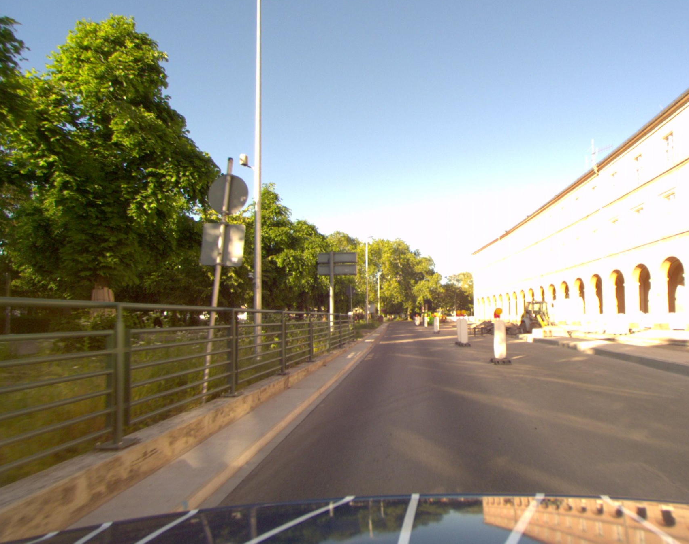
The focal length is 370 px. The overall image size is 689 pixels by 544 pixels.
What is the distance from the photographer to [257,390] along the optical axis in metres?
6.64

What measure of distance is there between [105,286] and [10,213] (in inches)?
240

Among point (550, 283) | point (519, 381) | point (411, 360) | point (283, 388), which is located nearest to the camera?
point (283, 388)

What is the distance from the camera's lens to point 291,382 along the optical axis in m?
7.28

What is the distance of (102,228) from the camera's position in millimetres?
13570

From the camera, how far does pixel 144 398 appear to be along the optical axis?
3814 millimetres

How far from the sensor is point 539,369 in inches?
334

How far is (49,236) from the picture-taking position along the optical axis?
20374 mm

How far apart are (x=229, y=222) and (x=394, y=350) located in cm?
1103

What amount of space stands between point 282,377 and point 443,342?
12.0 m

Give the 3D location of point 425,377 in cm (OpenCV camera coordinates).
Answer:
(201, 257, 860)

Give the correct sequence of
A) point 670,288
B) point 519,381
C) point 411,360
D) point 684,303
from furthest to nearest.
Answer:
point 670,288, point 684,303, point 411,360, point 519,381

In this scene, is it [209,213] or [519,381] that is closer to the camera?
[209,213]

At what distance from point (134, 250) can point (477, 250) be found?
62.5m

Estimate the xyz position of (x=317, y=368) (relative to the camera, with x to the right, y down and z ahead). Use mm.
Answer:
(-579, 2388, 9183)

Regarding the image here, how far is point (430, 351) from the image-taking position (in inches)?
546

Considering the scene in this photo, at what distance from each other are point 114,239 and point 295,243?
47.1 feet

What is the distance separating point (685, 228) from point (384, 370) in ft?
69.9

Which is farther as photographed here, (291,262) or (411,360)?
(291,262)

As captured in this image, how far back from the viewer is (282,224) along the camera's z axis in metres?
27.7

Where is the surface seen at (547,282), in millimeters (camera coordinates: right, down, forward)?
(23376, 1075, 38817)

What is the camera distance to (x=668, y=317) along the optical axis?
20160 mm

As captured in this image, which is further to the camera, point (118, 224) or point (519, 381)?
point (118, 224)
